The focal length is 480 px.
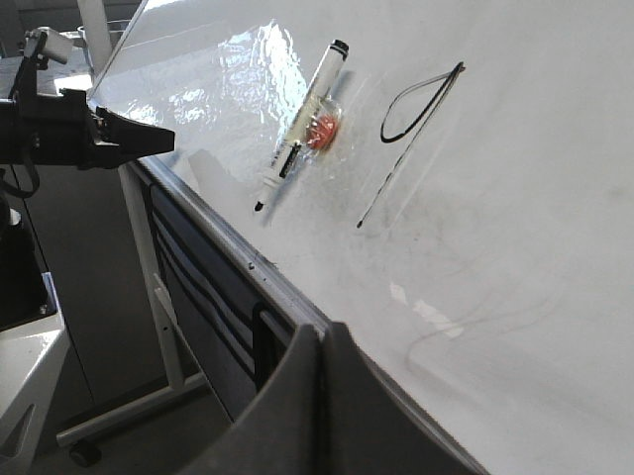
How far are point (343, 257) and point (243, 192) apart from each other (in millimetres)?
144

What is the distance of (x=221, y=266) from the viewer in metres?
0.415

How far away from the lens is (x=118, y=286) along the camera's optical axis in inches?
43.52

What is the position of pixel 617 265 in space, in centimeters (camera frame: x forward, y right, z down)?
(20.5, 12.4, 1.6)

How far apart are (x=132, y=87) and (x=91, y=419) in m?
0.905

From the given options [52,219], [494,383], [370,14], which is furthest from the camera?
[52,219]

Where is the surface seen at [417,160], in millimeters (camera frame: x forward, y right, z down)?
(297, 59, -41)

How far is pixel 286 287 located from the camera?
1.091 feet

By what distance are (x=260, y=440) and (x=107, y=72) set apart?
0.925m

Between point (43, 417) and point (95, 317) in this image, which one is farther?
point (95, 317)

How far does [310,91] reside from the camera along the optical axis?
1.170 ft

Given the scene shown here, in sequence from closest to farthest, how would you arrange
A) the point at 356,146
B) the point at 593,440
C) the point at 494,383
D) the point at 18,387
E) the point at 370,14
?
the point at 593,440 → the point at 494,383 → the point at 356,146 → the point at 370,14 → the point at 18,387

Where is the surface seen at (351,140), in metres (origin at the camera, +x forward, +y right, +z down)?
(0.346, 0.022, -0.062)

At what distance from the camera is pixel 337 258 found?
0.313 metres

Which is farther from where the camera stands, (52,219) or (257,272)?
(52,219)

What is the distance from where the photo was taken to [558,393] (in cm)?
20.2

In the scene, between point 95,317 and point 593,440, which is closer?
point 593,440

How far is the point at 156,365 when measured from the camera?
125.5cm

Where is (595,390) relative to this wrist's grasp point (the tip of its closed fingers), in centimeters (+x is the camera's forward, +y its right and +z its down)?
(7.7, 10.8, 3.3)

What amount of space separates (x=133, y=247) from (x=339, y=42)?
868 millimetres

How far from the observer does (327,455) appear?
0.268 feet

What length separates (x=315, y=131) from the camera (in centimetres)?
35.7

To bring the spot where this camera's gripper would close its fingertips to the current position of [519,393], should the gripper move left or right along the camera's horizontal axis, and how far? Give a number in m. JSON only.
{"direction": "right", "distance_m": 0.086}

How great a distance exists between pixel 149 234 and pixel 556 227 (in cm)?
95.4

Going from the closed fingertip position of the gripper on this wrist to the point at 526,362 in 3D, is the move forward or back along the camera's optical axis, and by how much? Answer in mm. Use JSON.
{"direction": "forward", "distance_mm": 98}

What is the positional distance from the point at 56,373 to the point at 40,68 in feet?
0.908

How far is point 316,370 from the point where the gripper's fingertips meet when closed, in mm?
29
